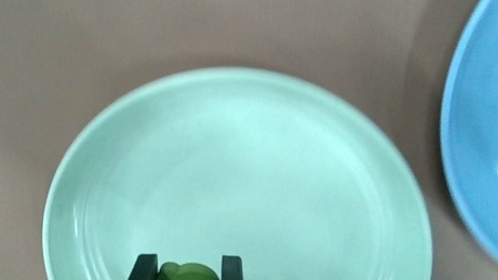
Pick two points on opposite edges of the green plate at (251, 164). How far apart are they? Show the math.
Actual size ≈ 18.3 cm
Edge pixels: (53, 182), (428, 222)
Apparent size = √((428 - 53)² + (222 - 182)²) = 377 px
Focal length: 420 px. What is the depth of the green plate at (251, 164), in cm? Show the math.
Depth = focal length · actual size / apparent size = 420 · 18.3 / 377 = 20.4 cm
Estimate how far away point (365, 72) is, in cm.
20.9
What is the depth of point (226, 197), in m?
0.23
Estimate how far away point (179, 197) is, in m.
0.23
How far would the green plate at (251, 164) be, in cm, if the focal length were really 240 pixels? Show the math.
Depth = focal length · actual size / apparent size = 240 · 18.3 / 377 = 11.6 cm
